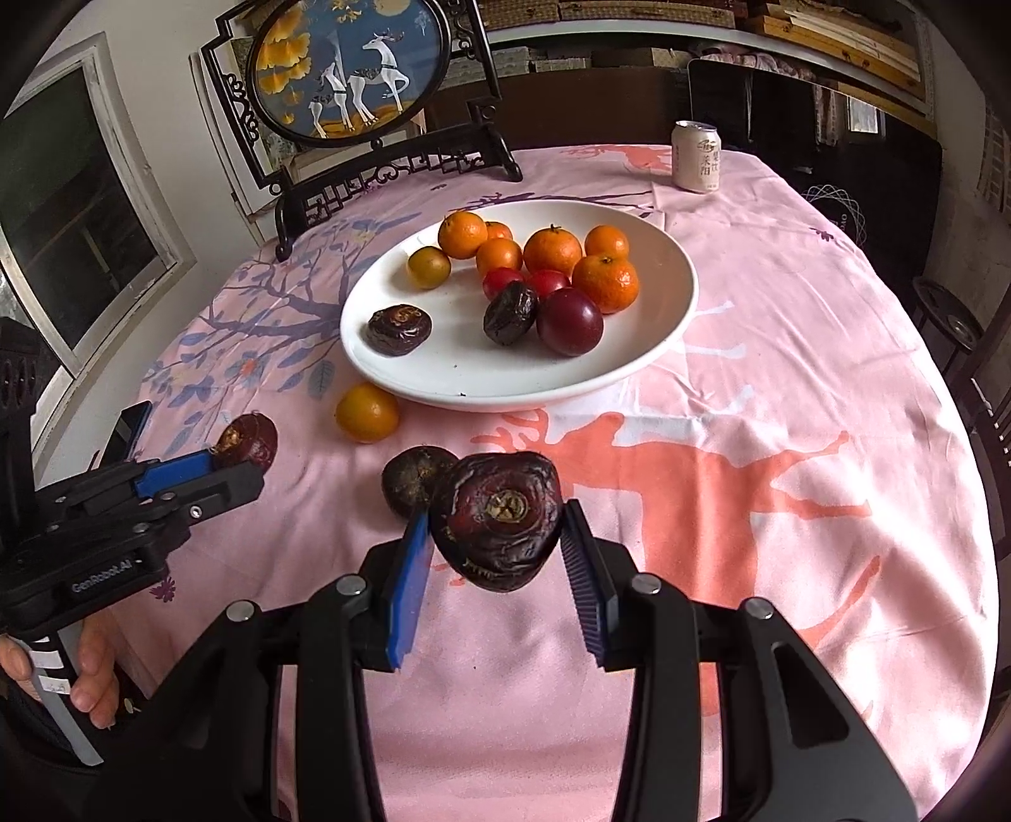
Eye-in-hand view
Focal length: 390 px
**Kindly provide the distance between the dark brown wrinkled fruit at (496,506) and the drink can at (696,143). Measure in millimetres.**
478

**Planning a pinch grasp: is the dark brown wrinkled fruit at (496,506) narrower than the 90 mm finger gap?**
yes

**Along the viewing direction, how far away is the dark brown wrinkled fruit at (496,506) in millimetres?**
111

